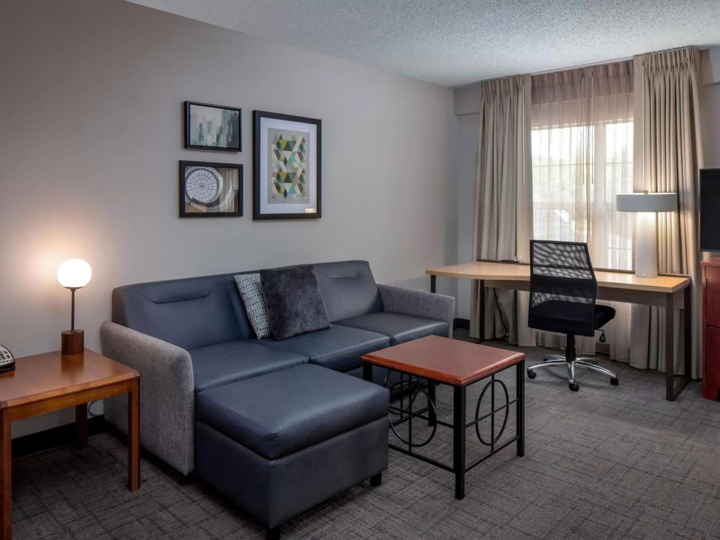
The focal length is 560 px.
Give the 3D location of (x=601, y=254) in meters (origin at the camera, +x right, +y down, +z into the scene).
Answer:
(2.00, -0.13, 4.59)

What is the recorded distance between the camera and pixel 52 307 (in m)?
3.00

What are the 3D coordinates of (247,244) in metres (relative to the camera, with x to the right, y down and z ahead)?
(-0.76, -0.17, 3.83)

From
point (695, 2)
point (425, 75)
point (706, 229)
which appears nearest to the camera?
point (695, 2)

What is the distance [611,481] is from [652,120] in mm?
2827

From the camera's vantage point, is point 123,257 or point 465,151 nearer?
point 123,257

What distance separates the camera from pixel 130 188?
3.24m

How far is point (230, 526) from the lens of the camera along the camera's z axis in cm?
224

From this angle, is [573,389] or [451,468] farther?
[573,389]

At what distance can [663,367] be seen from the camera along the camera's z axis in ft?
14.0

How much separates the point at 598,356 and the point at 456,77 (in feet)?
8.91

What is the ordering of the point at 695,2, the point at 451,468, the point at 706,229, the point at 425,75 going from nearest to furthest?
the point at 451,468
the point at 695,2
the point at 706,229
the point at 425,75

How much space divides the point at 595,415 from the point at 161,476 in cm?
250

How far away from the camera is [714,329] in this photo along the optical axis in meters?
3.56

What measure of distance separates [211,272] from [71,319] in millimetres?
889

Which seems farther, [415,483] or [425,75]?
[425,75]

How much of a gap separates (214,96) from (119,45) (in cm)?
61

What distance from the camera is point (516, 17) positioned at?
333cm

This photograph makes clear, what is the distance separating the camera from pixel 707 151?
4.05 metres

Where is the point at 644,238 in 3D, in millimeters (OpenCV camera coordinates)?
(2076, -228, 4018)

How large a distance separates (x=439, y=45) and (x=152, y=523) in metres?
3.38

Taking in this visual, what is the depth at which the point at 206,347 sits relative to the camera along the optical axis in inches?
127

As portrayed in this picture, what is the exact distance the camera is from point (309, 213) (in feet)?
13.7
